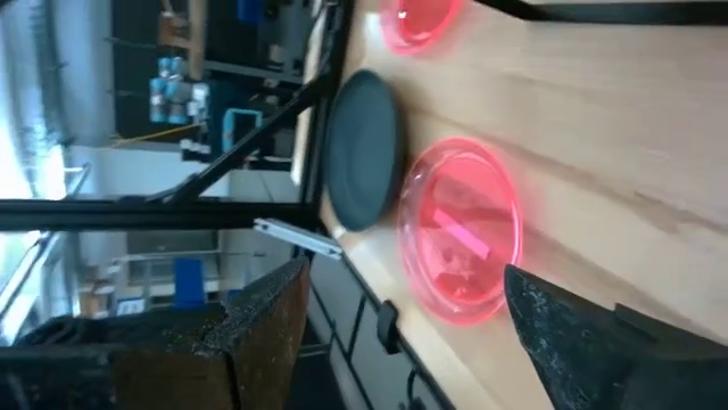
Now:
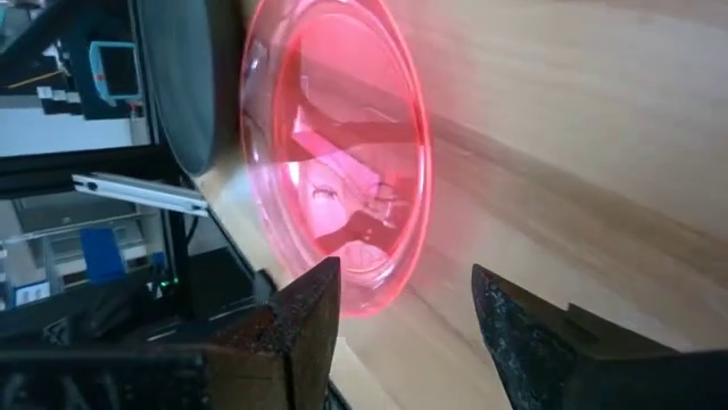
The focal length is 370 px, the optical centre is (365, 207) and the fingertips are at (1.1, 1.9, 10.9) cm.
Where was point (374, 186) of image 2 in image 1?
[485, 253]
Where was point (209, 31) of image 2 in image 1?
[394, 154]
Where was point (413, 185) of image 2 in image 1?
[510, 256]
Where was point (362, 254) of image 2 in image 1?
[469, 292]
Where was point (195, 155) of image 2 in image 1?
[353, 218]
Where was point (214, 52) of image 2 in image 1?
[393, 166]
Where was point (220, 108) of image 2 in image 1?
[388, 196]
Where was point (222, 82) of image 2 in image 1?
[393, 182]
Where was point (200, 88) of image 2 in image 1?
[365, 177]
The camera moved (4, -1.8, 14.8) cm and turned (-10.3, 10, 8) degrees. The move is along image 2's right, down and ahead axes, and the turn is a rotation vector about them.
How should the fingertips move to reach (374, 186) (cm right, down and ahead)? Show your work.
Same point in image 1: (485, 253)
Lens distortion: small
Without the rotation = (485, 253) rotated by (10.3, -10, -8) degrees = (417, 174)
Disparity in x = 417 − 374 = 43 px
Pixels from centre = 417 − 365 = 52 px
Depth = (focal length × move right − pixels from centre × move ahead) / disparity = (370 × 4 − 52 × 14.8) / 43 = (1480 − 769.6) / 43 = 710.4 / 43 = 16.5 cm
Right of the camera = (x − centre x) × depth / focal length = (374 − 365) × 16.5 / 370 = 0.4 cm
Down from the camera = (y − centre y) × depth / focal length = (186 − 207) × 16.5 / 370 = -0.9 cm
From the fingertips = (right, down, depth) − fingertips = (0.4, -0.9, 16.5) − (1.1, 1.9, 10.9) = (-0.7, -2.8, 5.6) cm
Between the fingers? no
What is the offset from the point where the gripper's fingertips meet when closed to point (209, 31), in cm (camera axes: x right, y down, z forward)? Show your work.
Same point in image 1: (394, 154)
Lens distortion: small
Without the rotation = (394, 154) rotated by (10.3, -10, -8) degrees = (316, 84)
Disparity in x = 316 − 209 = 107 px
Pixels from centre = 316 − 365 = -49 px
Depth = (focal length × move right − pixels from centre × move ahead) / disparity = (370 × 4 − (-49) × 14.8) / 107 = (1480 − (-725.2)) / 107 = 2205.2 / 107 = 20.6 cm
Right of the camera ≈ -8.8 cm
Down from the camera ≈ -9.9 cm
From the fingertips = (right, down, depth) − fingertips = (-8.8, -9.9, 20.6) − (1.1, 1.9, 10.9) = (-9.9, -11.8, 9.7) cm
Between the fingers? no
